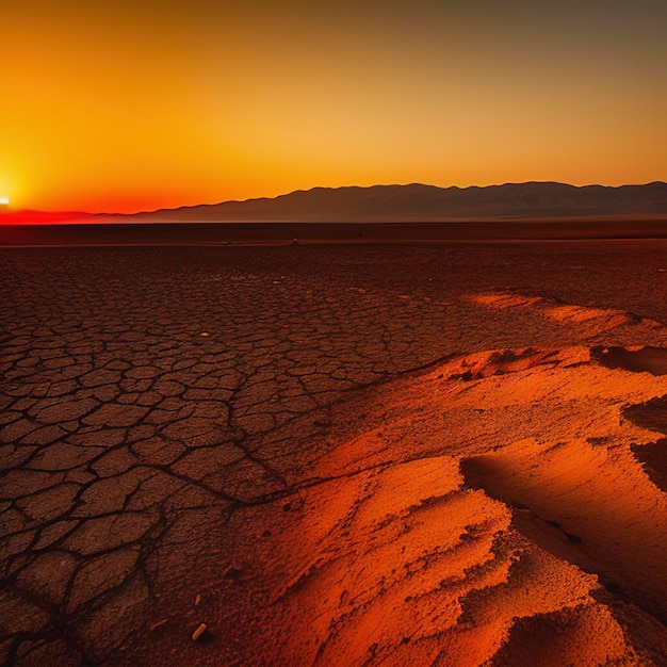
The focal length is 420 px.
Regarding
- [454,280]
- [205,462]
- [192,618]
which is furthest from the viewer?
[454,280]

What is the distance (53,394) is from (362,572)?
277cm

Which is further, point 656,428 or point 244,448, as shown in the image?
point 244,448

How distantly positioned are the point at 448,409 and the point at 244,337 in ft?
8.39

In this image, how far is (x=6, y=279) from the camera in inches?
315

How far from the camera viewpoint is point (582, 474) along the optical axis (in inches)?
61.3

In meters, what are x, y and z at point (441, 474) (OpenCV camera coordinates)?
(0.44, 0.58, 1.73)

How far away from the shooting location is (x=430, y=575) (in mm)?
1218

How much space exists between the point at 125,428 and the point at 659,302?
259 inches

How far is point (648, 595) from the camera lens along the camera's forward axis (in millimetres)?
997

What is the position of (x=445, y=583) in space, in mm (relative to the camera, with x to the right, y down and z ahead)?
(311, 690, 1165)

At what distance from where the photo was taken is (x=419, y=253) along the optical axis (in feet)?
44.9

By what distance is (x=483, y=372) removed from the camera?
3.14m

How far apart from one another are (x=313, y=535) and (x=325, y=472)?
1.61ft

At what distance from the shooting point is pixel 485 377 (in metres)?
3.04

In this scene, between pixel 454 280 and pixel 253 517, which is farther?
pixel 454 280

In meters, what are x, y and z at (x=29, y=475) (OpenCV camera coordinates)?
(-1.54, 0.72, 2.13)

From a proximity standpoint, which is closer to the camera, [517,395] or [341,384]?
[517,395]

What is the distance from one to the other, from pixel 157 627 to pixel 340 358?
2.69 metres

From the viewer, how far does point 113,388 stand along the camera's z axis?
3.22m

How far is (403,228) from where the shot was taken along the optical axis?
3325 centimetres

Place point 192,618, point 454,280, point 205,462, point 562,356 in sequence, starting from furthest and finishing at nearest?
point 454,280
point 562,356
point 205,462
point 192,618

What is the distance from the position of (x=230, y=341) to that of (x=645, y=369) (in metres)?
3.54
